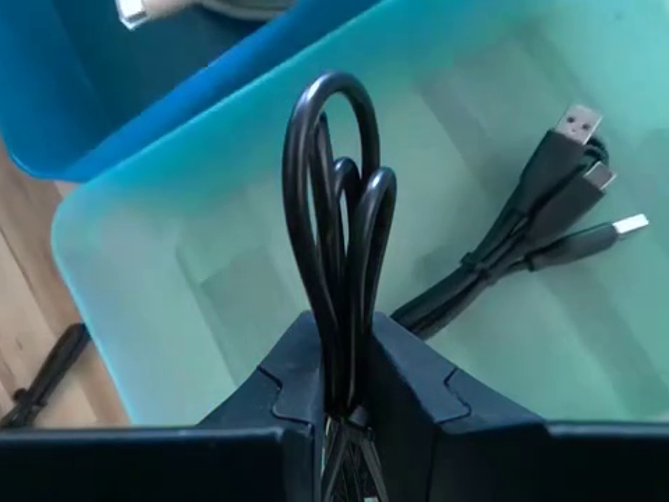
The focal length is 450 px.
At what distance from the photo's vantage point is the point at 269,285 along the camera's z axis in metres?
0.21

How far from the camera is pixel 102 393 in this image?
22.5 cm

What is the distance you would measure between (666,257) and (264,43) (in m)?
0.17

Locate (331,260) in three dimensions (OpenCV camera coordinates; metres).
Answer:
(-0.001, 0.002, 0.087)

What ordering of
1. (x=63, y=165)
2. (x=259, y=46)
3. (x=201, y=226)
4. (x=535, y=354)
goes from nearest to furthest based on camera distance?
(x=259, y=46) → (x=63, y=165) → (x=535, y=354) → (x=201, y=226)

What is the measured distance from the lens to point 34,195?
0.758ft

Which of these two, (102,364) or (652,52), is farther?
(102,364)

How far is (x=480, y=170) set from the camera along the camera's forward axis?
196 mm

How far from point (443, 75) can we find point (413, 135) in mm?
28

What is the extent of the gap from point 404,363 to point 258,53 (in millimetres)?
115

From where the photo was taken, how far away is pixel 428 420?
0.06m

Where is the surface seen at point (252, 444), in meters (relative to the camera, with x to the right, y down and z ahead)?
(-0.006, 0.015, 0.034)

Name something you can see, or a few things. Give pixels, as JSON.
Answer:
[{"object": "bundled black USB cable", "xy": [332, 209]}]

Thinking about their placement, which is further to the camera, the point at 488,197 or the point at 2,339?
the point at 2,339

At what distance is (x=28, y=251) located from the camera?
0.23 m

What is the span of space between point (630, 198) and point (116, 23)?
25.2 centimetres

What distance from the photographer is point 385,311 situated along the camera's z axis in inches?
7.98

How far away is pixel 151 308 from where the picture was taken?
22.1 cm
